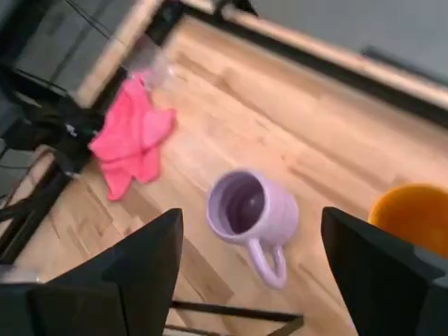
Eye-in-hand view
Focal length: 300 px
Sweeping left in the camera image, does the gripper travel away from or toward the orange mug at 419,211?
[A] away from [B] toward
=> [A]
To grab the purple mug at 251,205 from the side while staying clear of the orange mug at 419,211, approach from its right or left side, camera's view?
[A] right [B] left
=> [B]
